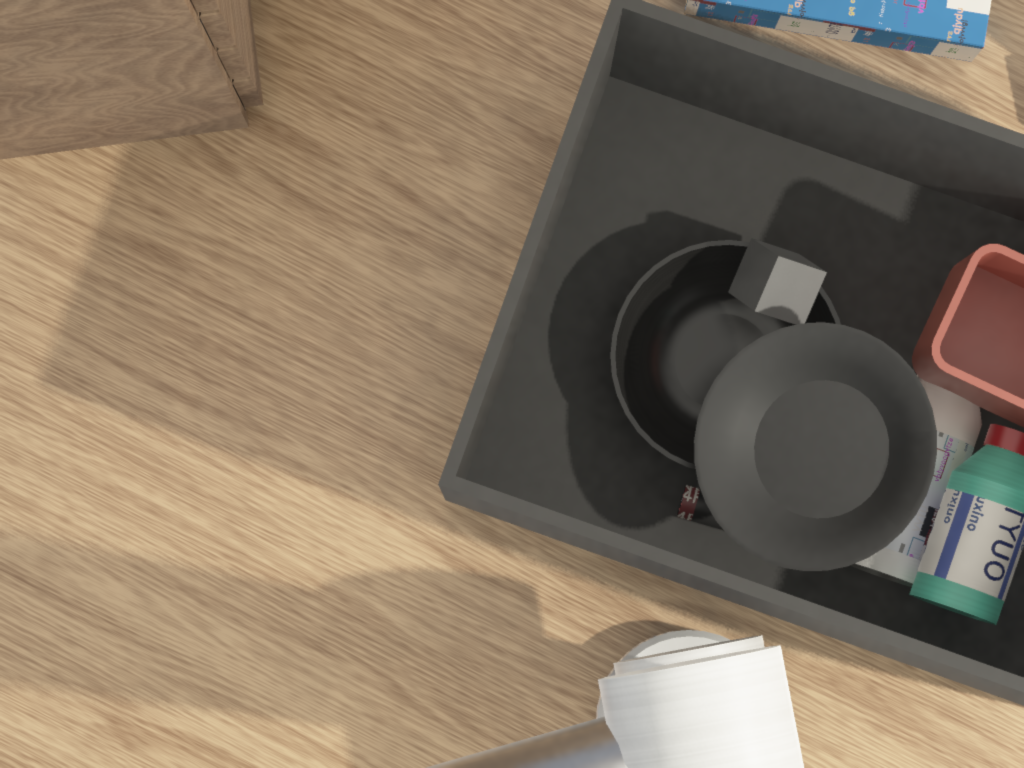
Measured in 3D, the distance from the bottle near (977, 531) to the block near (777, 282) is 0.19 m.
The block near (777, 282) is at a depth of 1.86 m.
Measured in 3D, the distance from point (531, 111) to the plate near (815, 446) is 0.30 m.
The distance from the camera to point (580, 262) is 1.94 m.
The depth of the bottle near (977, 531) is 1.84 m.
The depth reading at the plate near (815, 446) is 1.84 m.
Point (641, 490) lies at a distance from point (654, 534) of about 0.03 m.
